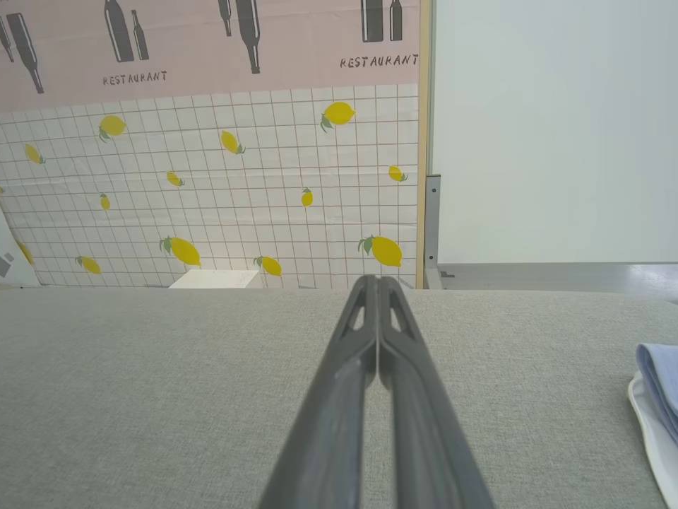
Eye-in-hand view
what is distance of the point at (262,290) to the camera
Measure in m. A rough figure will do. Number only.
0.49
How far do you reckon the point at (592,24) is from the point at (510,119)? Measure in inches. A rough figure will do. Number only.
11
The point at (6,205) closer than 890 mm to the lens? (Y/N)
N
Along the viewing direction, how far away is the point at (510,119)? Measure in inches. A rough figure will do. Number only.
36
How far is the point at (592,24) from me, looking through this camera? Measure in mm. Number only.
787
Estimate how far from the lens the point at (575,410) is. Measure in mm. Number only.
254
